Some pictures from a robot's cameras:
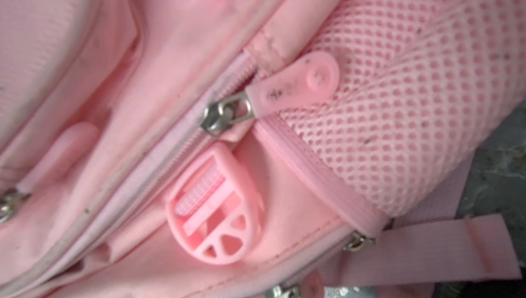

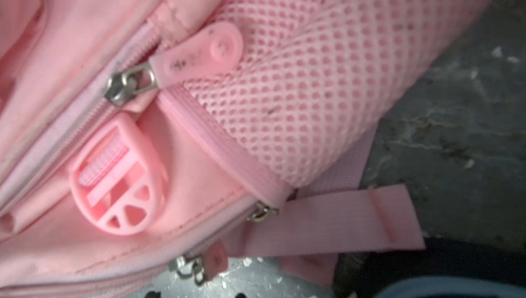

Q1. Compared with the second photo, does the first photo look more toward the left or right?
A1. left

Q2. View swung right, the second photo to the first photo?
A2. no

